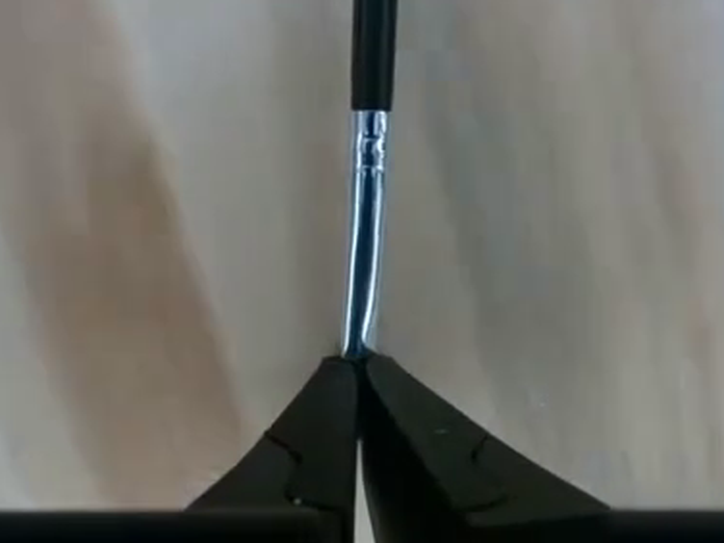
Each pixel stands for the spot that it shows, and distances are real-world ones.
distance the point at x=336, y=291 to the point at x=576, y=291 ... 42 mm
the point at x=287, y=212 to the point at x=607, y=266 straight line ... 56 mm
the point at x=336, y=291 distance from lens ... 108 mm
